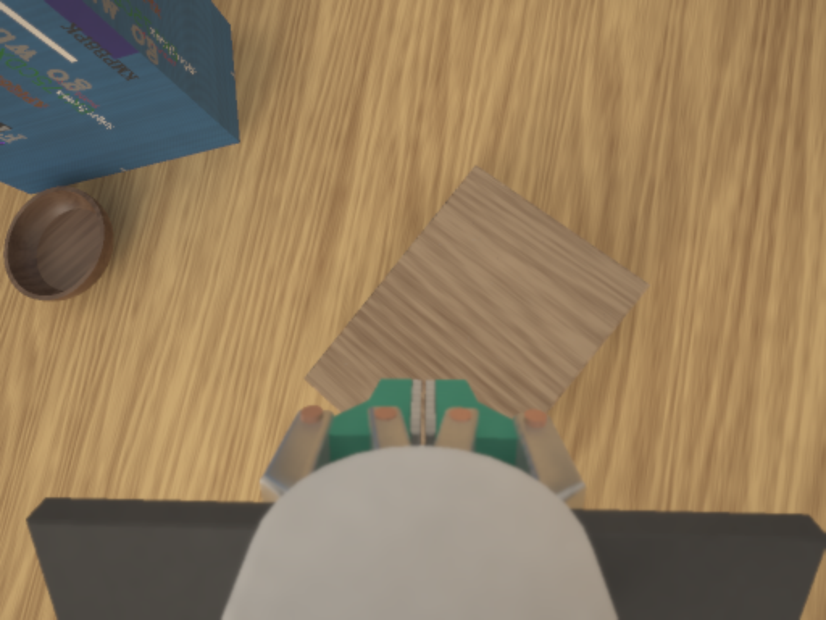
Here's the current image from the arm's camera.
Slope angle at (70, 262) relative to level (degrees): 0
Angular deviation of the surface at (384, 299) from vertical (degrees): 90
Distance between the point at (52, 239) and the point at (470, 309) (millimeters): 198
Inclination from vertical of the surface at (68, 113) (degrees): 0
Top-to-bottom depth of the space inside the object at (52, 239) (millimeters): 11
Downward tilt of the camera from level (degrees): 74
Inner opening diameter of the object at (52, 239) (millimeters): 47
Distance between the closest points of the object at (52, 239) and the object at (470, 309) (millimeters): 110
